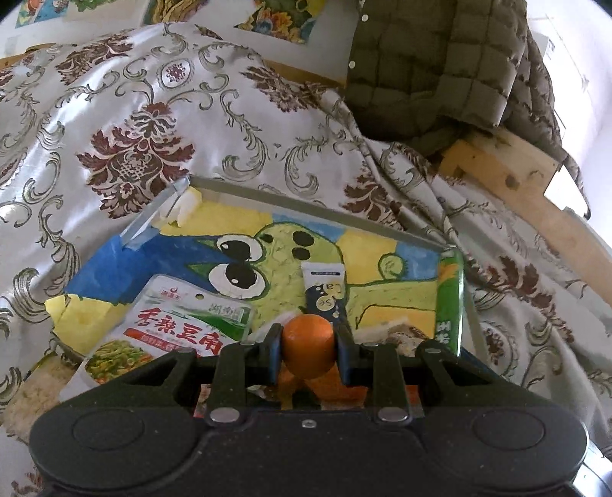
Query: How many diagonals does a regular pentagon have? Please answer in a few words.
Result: Five diagonals
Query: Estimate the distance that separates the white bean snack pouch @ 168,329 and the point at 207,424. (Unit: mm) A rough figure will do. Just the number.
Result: 153
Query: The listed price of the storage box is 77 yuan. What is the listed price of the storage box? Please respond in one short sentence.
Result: The listed price of the storage box is 77 yuan.
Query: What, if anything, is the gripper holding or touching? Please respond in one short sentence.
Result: The gripper is holding a round orange object between its fingers.
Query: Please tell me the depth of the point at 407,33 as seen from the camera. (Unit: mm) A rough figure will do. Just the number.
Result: 455
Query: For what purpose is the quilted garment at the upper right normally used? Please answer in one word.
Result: Warmth
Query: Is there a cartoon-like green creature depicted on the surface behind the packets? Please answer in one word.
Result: Yes
